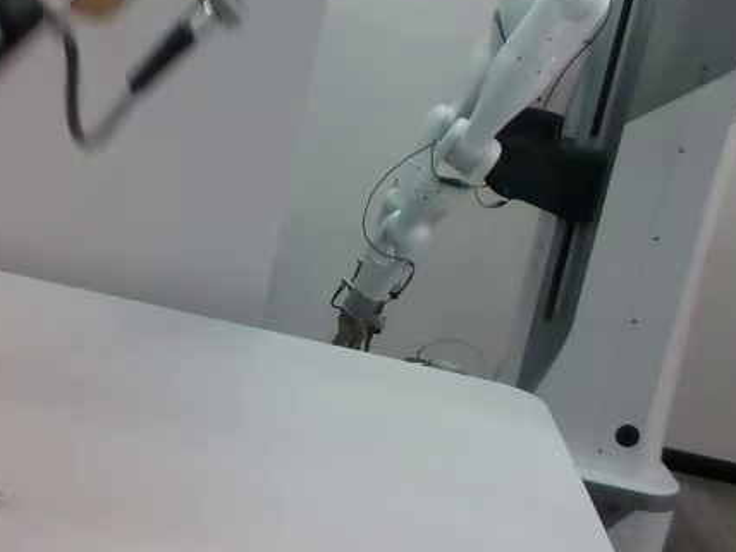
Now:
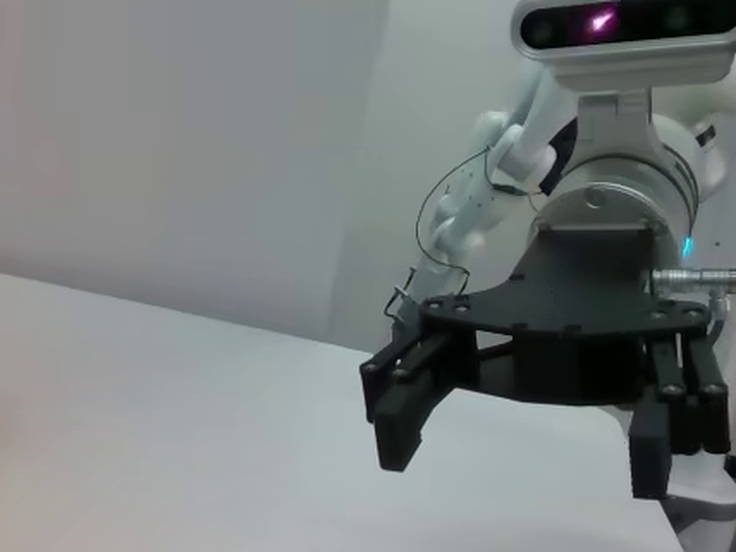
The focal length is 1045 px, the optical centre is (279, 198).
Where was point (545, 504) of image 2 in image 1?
[471, 488]
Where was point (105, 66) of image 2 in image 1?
[42, 47]
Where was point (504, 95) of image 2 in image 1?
[452, 91]
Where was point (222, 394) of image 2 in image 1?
[152, 378]
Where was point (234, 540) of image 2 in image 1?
[155, 522]
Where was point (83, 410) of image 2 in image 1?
[7, 392]
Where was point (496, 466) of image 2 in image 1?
[424, 451]
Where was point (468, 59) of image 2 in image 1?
[418, 54]
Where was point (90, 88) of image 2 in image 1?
[25, 69]
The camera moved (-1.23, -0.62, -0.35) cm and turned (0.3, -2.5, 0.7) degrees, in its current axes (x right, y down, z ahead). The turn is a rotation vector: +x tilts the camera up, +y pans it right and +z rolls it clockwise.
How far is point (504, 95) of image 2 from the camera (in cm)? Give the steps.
Same point in image 1: (452, 91)
Lens distortion: small
Corrected for the turn = (452, 91) rotated by (-0.3, 2.5, -0.7) degrees = (498, 93)
Disparity in x = 498 − 504 = -6 px, too small to triangulate
Depth ≈ 268.4 cm
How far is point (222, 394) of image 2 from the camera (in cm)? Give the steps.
Same point in image 1: (152, 378)
Lens distortion: small
Corrected for the turn = (152, 378) rotated by (-0.3, 2.5, -0.7) degrees = (200, 384)
Disparity in x = 200 − 222 = -22 px
Pixels from centre = 200 − 279 = -79 px
Depth = (focal length × move right − pixels from centre × move ahead) / disparity = (1045 × (-1.23) − (-79) × (-0.35)) / (-22) = (-1285.35 − 27.65) / (-22) = -1313 / (-22) = 59.7 cm
